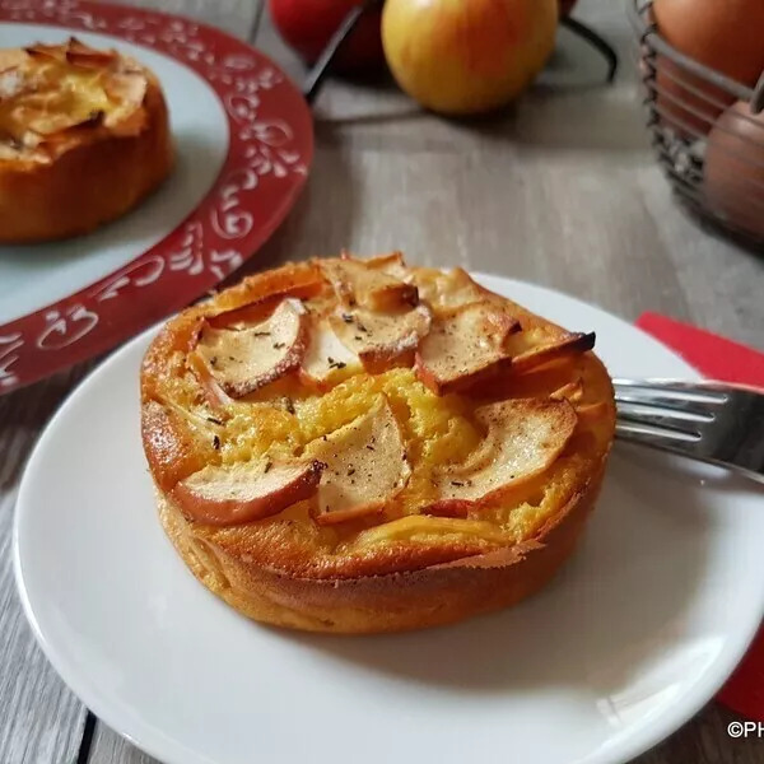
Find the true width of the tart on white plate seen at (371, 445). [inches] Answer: 4.1 in
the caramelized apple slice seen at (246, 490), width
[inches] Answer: 0.5 in
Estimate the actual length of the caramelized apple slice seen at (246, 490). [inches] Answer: 1.2 in
